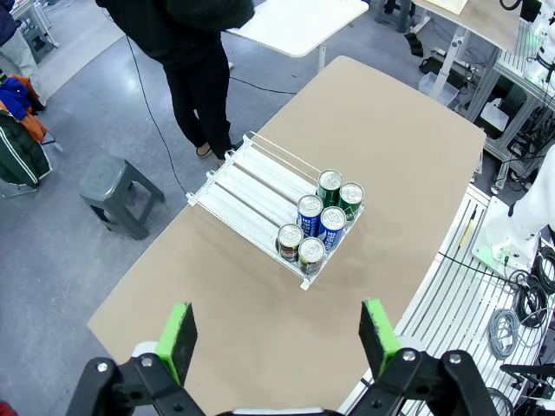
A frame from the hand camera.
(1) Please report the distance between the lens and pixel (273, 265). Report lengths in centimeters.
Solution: 72.1 cm
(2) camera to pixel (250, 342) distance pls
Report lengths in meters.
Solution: 0.647 m
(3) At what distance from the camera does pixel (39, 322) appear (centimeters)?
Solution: 147.4 cm
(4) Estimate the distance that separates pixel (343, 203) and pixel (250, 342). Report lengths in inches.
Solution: 14.4 in
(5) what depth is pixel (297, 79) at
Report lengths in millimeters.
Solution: 2234 mm
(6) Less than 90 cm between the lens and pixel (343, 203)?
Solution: Yes
